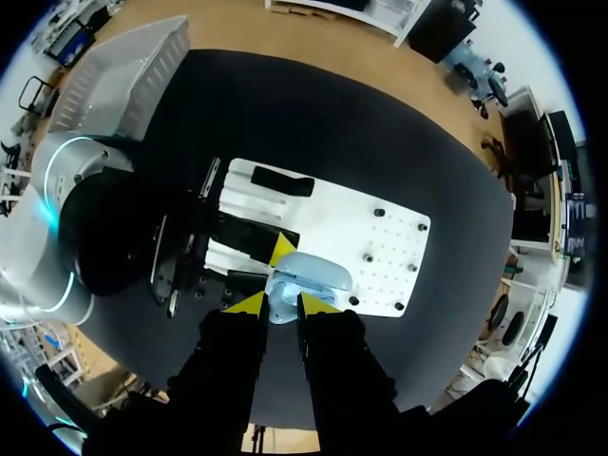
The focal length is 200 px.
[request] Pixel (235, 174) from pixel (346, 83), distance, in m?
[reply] 0.222 m.
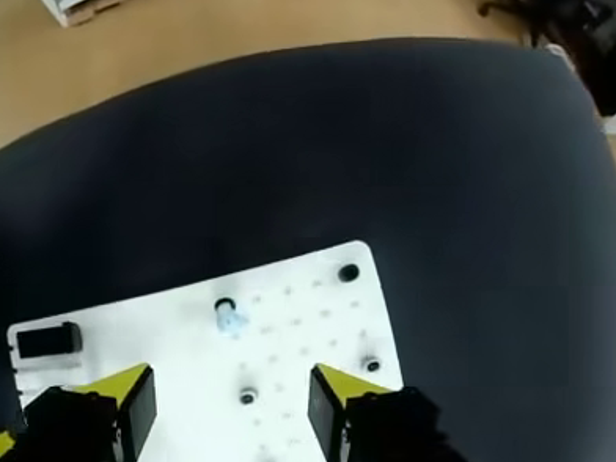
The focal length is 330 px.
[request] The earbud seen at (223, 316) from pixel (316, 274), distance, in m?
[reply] 0.065 m.
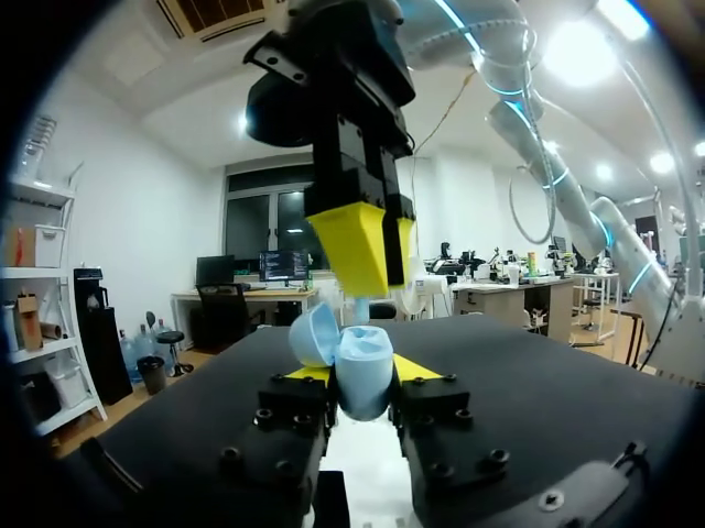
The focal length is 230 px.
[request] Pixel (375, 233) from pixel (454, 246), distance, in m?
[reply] 2.769 m.
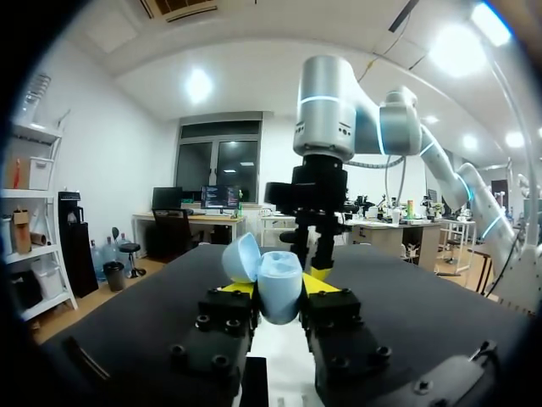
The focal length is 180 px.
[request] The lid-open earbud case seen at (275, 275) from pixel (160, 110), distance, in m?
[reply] 3.264 m.
